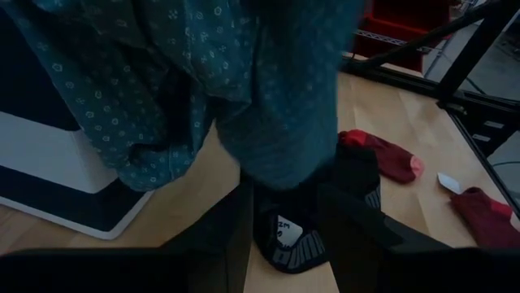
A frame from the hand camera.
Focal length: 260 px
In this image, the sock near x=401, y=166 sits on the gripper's right.
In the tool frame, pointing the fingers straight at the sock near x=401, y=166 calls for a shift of 21 cm right and 12 cm down.
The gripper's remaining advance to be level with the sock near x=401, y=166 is 29 cm.
